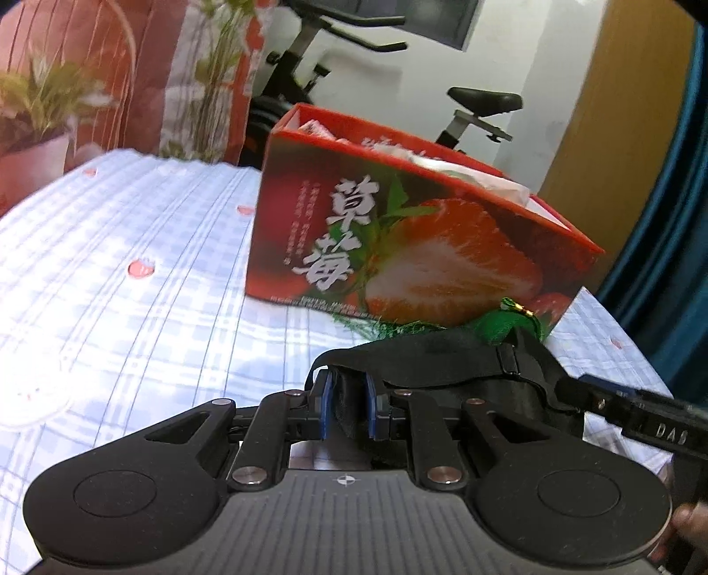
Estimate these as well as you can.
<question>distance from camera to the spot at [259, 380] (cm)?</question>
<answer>18.9 centimetres</answer>
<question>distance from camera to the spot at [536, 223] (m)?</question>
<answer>0.218 metres</answer>
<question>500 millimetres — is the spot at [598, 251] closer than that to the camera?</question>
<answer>yes</answer>
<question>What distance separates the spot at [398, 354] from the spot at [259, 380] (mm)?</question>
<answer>85 millimetres</answer>
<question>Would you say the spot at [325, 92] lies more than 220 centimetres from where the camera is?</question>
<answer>no</answer>
